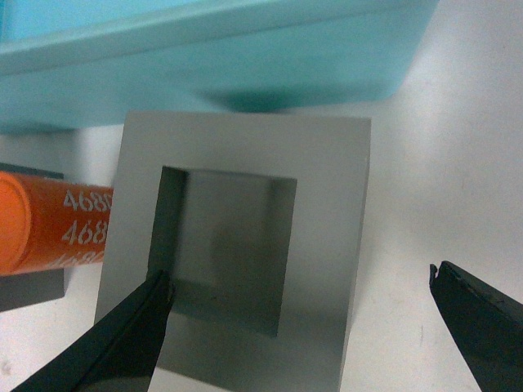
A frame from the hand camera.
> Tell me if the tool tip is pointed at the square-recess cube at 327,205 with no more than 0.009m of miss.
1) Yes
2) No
2) No
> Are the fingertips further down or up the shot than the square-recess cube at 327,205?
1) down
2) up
1) down
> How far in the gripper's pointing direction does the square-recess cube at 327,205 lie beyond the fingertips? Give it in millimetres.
12mm
